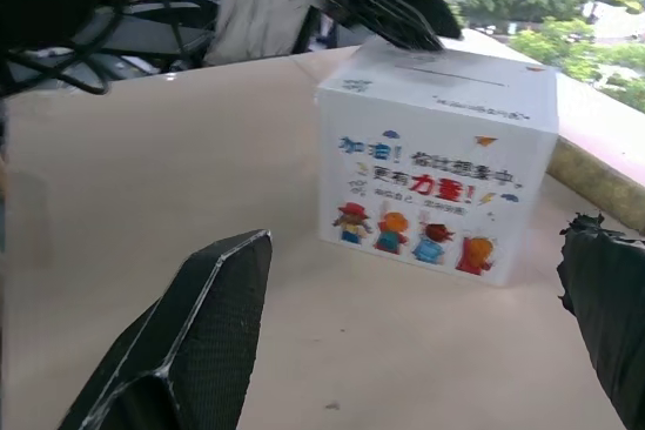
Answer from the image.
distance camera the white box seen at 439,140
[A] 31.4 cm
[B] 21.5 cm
A

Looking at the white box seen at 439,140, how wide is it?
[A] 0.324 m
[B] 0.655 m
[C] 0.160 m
C

